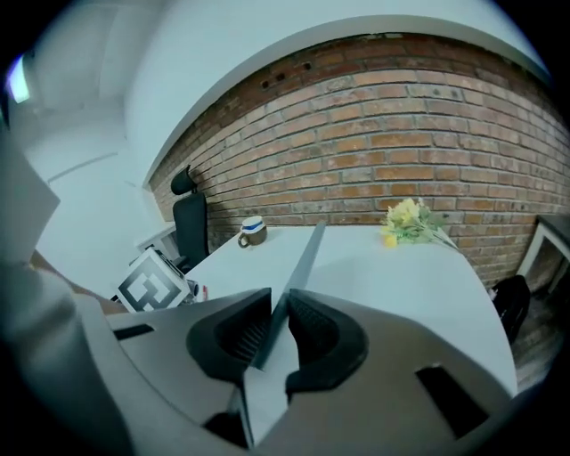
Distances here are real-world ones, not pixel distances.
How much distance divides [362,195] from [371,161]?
0.13 metres

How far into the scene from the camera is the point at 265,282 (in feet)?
1.01

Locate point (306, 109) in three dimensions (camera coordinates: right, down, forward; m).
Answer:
(0.092, -0.440, 0.422)

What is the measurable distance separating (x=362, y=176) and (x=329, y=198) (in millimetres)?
160

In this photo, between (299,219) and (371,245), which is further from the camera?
(299,219)

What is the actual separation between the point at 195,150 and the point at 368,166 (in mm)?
1040

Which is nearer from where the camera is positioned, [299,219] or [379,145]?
[379,145]

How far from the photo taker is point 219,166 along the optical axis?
29.27 inches

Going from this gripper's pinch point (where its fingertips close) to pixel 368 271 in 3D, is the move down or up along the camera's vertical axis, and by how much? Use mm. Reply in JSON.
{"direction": "down", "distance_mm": 50}

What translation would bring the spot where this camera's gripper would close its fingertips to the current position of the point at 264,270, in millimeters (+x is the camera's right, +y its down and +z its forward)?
(-42, 71, 245)

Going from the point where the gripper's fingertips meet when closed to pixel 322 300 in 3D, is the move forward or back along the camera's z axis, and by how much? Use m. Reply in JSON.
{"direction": "back", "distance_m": 0.021}

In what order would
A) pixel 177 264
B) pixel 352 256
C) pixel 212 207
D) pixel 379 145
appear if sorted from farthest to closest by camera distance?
pixel 212 207, pixel 177 264, pixel 379 145, pixel 352 256

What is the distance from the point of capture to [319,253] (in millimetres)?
362

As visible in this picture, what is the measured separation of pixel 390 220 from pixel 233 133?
2.569 feet

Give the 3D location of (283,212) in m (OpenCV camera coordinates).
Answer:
(0.003, -0.061, 0.682)

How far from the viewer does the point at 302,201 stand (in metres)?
0.61

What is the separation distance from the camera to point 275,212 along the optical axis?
70.5cm

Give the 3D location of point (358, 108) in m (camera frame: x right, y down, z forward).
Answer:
(0.263, -0.405, 0.345)

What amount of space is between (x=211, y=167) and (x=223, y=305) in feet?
3.04

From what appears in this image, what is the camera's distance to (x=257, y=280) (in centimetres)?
32.0

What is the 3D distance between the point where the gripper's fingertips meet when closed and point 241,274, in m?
0.28

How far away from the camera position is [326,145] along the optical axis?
0.46 metres

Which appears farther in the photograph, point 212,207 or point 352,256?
point 212,207

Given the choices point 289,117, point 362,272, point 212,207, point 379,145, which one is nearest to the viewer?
point 362,272

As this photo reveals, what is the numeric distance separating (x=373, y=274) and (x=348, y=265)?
0.199ft

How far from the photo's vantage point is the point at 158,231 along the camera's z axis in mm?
1306

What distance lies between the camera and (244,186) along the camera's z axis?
0.72m
